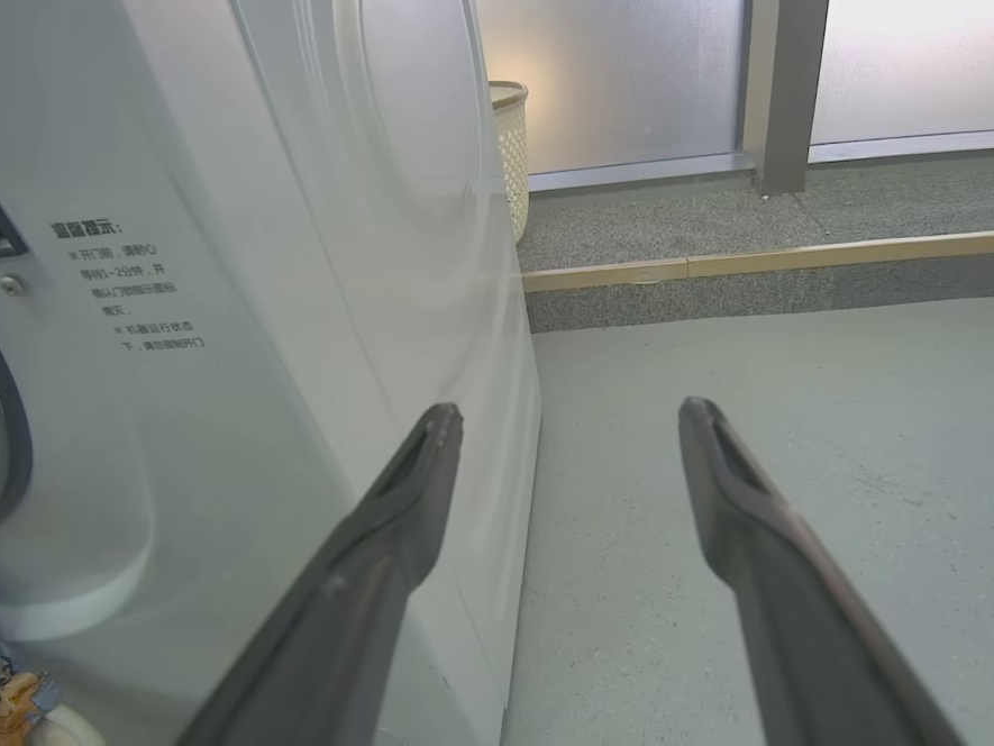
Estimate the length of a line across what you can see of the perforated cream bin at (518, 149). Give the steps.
Actual size ≈ 21.5 cm
Endpoints: (507, 80), (528, 210)
Size in pixels = √((528 − 507)² + (210 − 80)²) = 132 px
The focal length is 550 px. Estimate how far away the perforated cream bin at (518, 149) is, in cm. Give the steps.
Depth = focal length × actual size ÷ size in pixels = 550 × 21.5 ÷ 132 = 89.6 cm
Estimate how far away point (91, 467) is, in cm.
25.1
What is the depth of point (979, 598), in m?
0.516
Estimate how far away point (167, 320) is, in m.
0.179
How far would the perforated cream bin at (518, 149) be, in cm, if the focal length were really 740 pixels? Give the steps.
Depth = focal length × actual size ÷ size in pixels = 740 × 21.5 ÷ 132 = 120.5 cm
